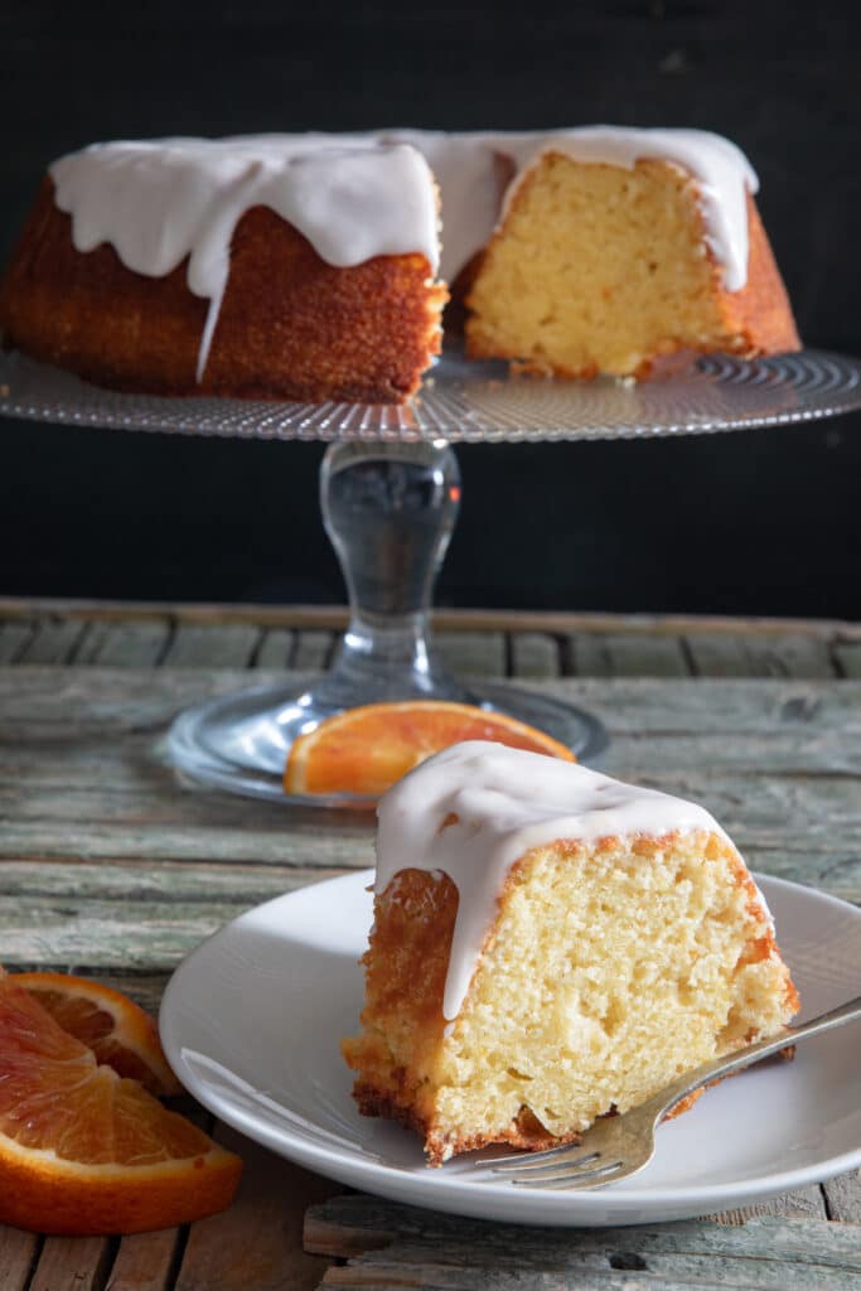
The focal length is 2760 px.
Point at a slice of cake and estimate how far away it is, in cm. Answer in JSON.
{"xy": [551, 951], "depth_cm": 57.6}
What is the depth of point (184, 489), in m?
1.150
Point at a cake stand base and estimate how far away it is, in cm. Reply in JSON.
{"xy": [291, 711], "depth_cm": 85.5}
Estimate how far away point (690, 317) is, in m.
0.845
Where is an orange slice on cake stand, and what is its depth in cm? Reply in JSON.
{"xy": [397, 744], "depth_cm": 78.4}
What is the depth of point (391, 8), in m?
1.074
